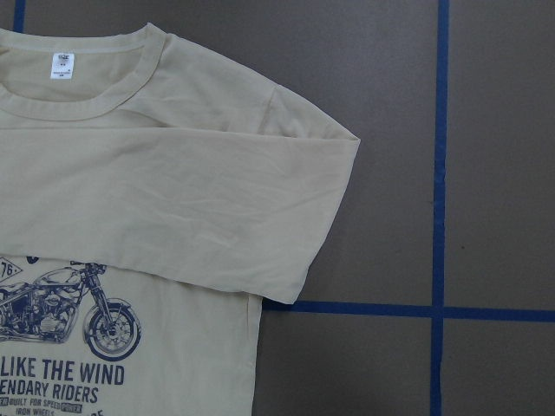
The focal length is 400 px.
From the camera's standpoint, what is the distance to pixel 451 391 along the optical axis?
0.344m

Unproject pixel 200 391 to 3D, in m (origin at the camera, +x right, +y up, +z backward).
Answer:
(-0.067, -0.160, -0.347)

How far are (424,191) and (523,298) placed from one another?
125 mm

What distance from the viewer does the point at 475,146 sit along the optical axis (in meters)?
0.358

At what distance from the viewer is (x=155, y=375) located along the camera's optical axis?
0.350 metres

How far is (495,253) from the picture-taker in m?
0.351

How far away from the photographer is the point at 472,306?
0.348 m

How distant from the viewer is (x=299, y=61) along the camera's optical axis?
1.214ft

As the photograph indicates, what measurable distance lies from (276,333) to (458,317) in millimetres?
159

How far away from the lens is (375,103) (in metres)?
0.365

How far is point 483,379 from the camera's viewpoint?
34.4 centimetres

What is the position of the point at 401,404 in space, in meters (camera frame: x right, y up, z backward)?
(0.106, -0.170, -0.344)

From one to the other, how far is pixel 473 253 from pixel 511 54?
0.605ft

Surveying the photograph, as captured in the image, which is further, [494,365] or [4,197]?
[4,197]

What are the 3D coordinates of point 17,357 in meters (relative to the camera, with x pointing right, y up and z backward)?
(-0.231, -0.134, -0.353)

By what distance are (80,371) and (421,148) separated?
14.22 inches

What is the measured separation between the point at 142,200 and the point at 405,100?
10.03 inches

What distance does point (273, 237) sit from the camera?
35.4 centimetres

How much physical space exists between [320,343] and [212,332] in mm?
94
